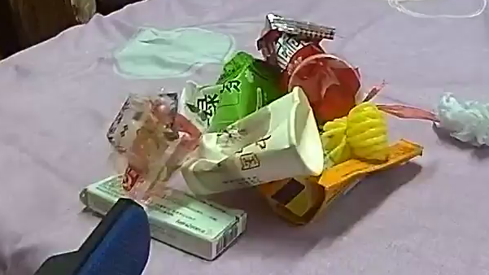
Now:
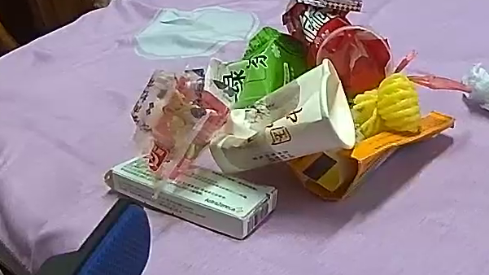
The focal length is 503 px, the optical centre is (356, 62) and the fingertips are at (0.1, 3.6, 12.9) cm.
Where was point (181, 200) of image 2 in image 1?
[154, 220]
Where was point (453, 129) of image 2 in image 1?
[422, 157]
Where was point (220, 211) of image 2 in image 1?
[190, 233]
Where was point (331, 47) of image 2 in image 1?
[303, 75]
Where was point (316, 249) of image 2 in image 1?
[283, 271]
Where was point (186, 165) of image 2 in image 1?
[159, 186]
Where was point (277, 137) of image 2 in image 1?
[246, 162]
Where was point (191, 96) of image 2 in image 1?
[165, 119]
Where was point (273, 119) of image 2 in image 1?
[243, 145]
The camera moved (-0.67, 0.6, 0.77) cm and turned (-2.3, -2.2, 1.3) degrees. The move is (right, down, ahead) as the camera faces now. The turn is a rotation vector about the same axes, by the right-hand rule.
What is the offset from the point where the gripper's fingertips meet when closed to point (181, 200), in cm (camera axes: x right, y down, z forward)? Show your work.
Same point in image 1: (154, 220)
Lens distortion: too large to triangulate
Estimated depth: about 28.4 cm
Right of the camera: about -10.6 cm
Down from the camera: about 8.4 cm
From the fingertips = (right, down, depth) - fingertips = (-10.6, 8.4, 28.4) - (0.1, 3.6, 12.9) = (-10.7, 4.8, 15.5) cm
Between the fingers? no
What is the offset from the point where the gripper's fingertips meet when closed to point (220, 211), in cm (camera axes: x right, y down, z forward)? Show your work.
Same point in image 1: (190, 233)
Lens distortion: too large to triangulate
Estimated depth: about 27.6 cm
Right of the camera: about -7.9 cm
Down from the camera: about 8.7 cm
From the fingertips = (right, down, depth) - fingertips = (-7.9, 8.7, 27.6) - (0.1, 3.6, 12.9) = (-8.0, 5.1, 14.7) cm
Between the fingers? no
